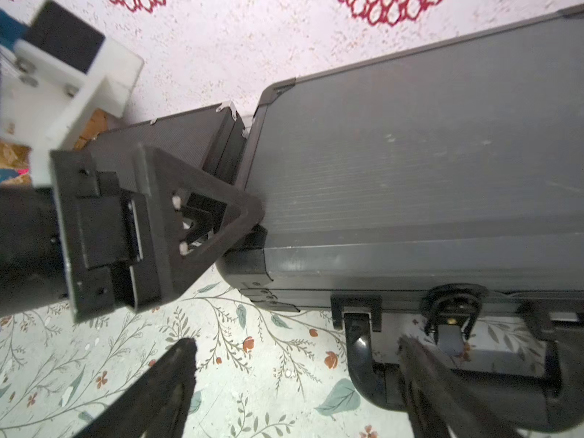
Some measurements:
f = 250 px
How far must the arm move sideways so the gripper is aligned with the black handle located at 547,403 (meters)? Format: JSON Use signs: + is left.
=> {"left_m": -0.142}
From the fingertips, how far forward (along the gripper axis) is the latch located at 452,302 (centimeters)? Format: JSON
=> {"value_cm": 4.7}
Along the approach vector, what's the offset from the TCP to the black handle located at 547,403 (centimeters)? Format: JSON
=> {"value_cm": 1.9}
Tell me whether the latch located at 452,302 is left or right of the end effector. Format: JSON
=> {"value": "right"}
